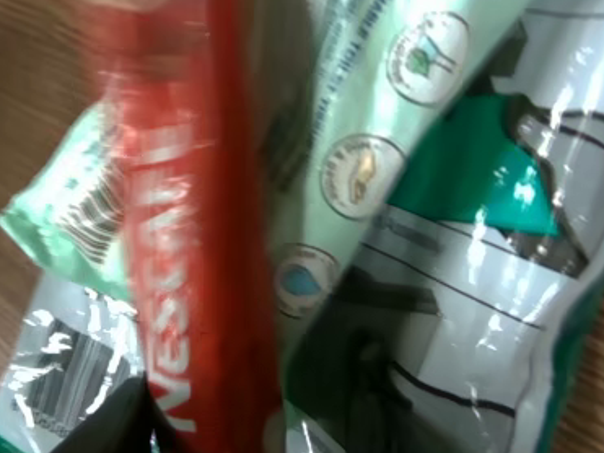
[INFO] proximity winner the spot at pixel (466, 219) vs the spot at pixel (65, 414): The spot at pixel (466, 219).
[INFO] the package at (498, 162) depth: 8.9 cm.
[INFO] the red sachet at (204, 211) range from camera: 7.1 cm.
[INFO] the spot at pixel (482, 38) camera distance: 7.7 cm.
